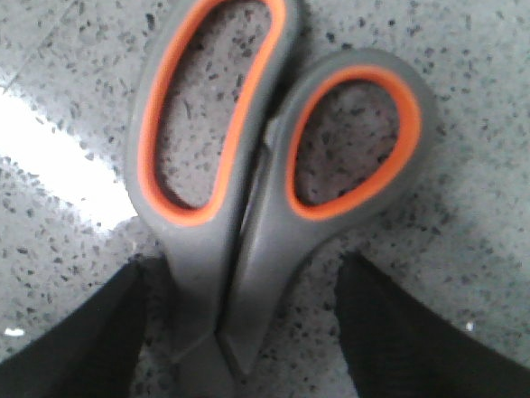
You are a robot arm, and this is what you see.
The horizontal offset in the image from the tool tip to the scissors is 0.4 cm to the left.
